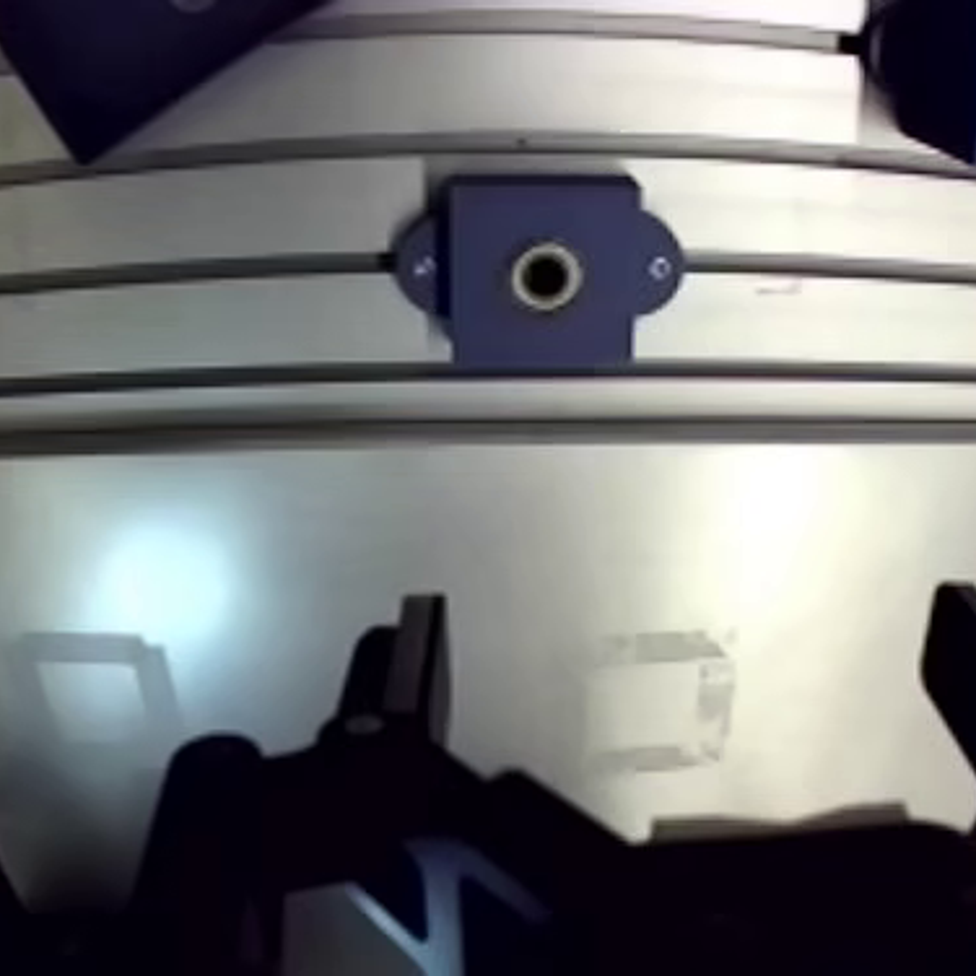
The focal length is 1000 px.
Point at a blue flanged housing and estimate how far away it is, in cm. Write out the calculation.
Location: (538, 258)
Endpoints: (395, 272), (683, 272)
Size in pixels = 683 - 395 = 288 px
Physical size ~ 11.9 cm
Depth = focal length * physical size / size in pixels = 1000 * 11.9 / 288 = 41.3 cm
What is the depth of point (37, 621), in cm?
47.3
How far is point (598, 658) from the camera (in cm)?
50.2
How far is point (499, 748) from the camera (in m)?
0.53
